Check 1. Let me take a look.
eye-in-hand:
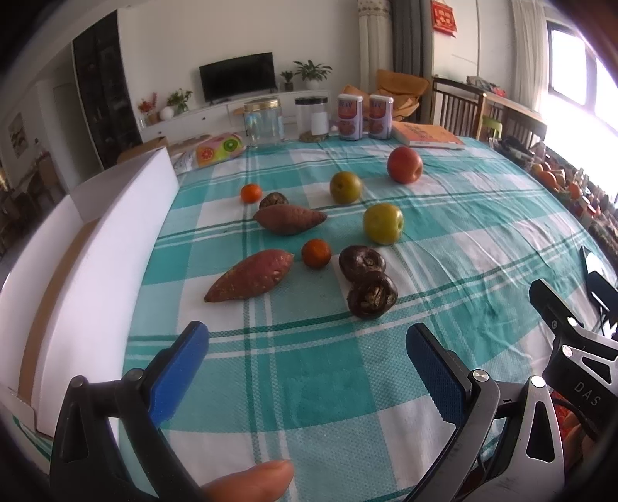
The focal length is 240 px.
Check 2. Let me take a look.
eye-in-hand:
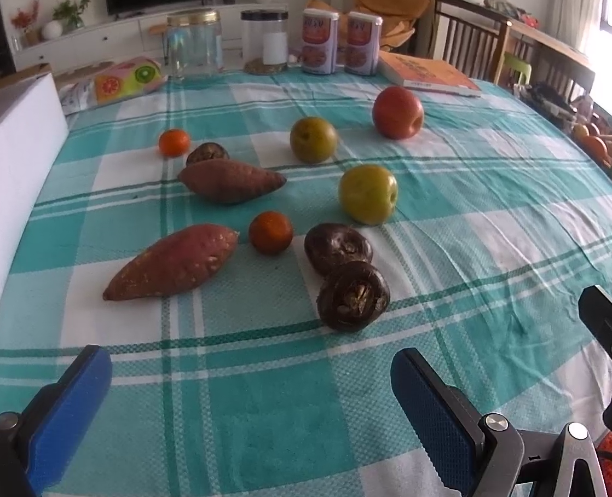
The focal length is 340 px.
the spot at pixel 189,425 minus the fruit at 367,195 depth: -10 cm.
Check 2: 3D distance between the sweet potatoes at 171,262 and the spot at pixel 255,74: 46 cm.
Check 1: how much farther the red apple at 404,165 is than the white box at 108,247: 16 cm.
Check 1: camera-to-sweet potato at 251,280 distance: 22 cm.
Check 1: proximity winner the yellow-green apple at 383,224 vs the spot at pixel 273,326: The spot at pixel 273,326.
